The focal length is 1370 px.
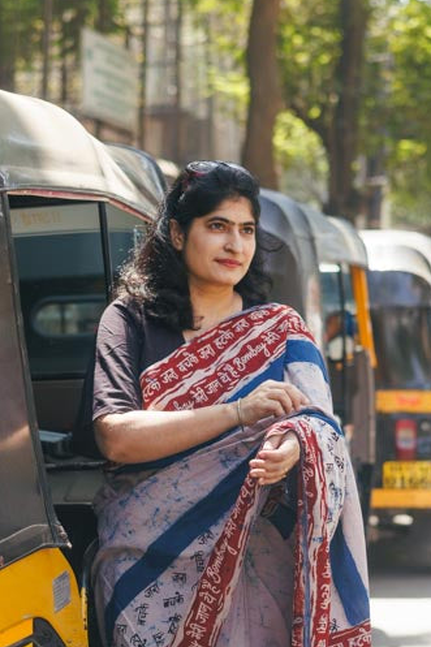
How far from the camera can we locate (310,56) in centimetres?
1807

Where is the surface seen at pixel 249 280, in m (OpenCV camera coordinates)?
(0.09, -0.11, 3.54)

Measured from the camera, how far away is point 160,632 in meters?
3.28

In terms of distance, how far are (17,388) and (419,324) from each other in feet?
23.4

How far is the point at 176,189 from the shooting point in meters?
3.43

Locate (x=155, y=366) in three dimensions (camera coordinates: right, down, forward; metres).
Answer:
(-0.14, 0.10, 3.27)

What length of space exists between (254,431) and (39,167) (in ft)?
2.59

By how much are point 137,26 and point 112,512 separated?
11608 millimetres

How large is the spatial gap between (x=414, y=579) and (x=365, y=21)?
28.1 feet

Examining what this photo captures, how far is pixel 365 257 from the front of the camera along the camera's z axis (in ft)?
29.7

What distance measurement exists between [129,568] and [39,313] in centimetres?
205

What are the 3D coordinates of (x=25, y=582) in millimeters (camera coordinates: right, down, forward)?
(-406, 554, 2907)

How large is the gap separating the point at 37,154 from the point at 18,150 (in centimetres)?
11

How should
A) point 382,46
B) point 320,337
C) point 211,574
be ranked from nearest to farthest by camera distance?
point 211,574 < point 320,337 < point 382,46

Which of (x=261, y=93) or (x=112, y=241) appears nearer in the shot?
(x=112, y=241)

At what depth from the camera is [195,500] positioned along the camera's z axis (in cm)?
324

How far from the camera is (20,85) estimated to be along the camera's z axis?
1152 centimetres

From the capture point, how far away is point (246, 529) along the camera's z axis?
314 cm

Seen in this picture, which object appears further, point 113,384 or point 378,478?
point 378,478

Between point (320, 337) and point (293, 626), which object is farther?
point (320, 337)

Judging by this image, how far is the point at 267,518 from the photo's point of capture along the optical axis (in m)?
3.32

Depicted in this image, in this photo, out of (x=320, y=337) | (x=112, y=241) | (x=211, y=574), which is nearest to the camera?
(x=211, y=574)

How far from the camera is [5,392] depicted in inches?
111
